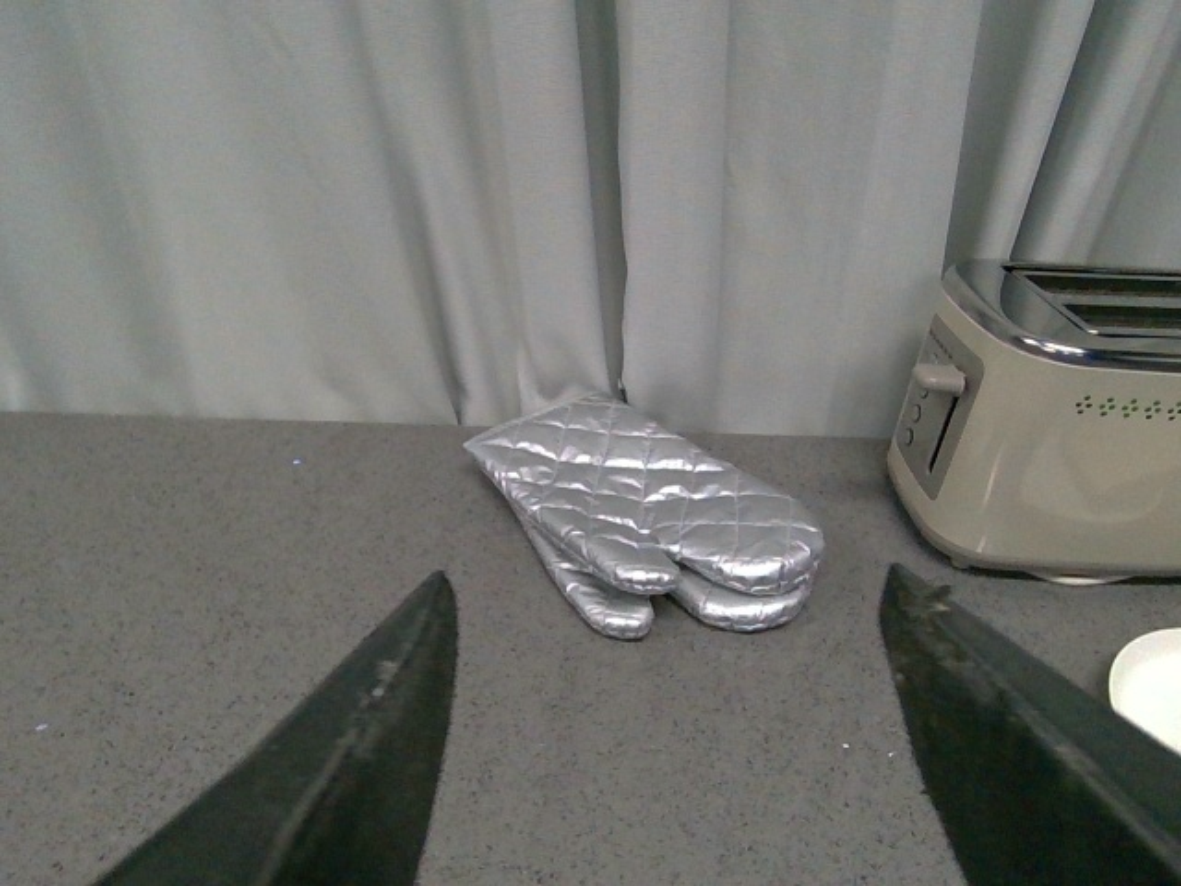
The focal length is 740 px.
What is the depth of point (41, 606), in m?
0.479
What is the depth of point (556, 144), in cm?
54.0
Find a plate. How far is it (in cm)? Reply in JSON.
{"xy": [1146, 672], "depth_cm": 44.6}
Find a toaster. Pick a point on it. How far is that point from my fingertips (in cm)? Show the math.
Where the fingertips would meet: at (664, 587), depth ≈ 10.2 cm
Toaster: at (1036, 456), depth ≈ 46.7 cm
Ahead = object depth - fingertip depth = 46.7 - 10.2 = 36.5 cm
Right of the fingertips ≈ 27.5 cm
Down from the fingertips ≈ -1.7 cm
Straight-line distance = √(ahead² + right² + down²) = √(36.5² + 27.5² + (-1.7)²) = 45.7 cm
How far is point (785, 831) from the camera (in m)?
0.364
